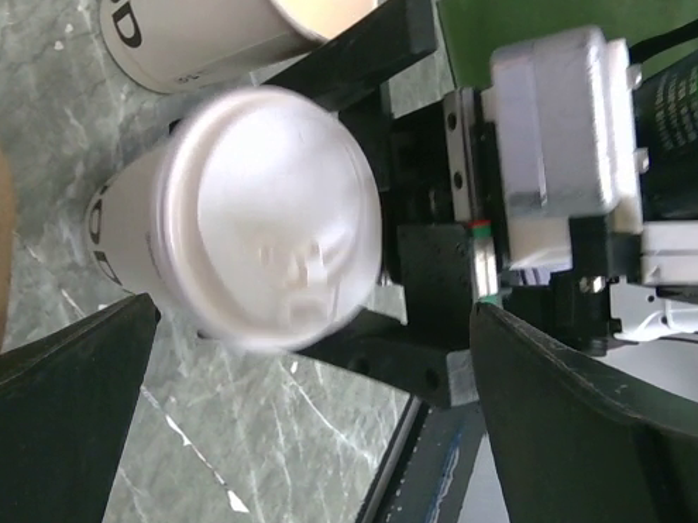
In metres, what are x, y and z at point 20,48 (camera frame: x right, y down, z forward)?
(-0.140, -0.090, 0.226)

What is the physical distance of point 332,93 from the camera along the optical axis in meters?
0.202

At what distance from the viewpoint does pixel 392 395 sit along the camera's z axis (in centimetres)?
46.3

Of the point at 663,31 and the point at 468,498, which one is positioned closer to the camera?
the point at 663,31

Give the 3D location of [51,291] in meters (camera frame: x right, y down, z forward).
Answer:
(-0.128, 0.013, 0.233)

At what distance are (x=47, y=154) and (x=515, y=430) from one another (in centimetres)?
21.9

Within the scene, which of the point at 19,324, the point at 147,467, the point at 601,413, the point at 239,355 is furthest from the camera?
the point at 239,355

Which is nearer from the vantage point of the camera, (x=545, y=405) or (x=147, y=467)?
(x=545, y=405)

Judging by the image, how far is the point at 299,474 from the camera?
361 mm

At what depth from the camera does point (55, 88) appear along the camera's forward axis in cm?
23.8

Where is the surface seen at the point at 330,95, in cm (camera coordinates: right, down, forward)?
(-0.7, -6.2, 20.3)

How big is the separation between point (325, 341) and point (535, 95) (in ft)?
0.418

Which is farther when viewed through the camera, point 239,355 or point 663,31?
point 663,31

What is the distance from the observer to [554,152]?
0.125 m

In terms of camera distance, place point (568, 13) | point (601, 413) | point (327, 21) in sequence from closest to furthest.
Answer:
point (601, 413), point (327, 21), point (568, 13)

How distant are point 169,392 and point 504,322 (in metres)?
0.207

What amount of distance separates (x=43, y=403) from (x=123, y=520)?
197 mm

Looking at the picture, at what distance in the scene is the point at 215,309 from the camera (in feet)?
0.542

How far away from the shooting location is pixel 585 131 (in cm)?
12.1

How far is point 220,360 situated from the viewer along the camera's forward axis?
0.310 metres

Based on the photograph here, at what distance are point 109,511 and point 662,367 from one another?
3.440ft

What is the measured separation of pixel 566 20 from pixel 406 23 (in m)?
0.442

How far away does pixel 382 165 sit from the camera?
22.5cm
